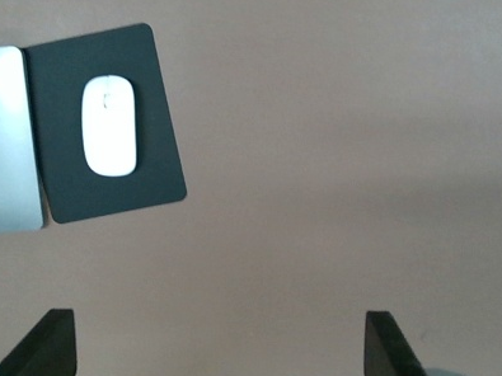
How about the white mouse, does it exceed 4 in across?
no
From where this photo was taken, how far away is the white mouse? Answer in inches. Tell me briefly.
Roughly 21.4 in from the viewpoint.
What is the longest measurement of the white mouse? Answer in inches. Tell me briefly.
Maybe 4.4 in.
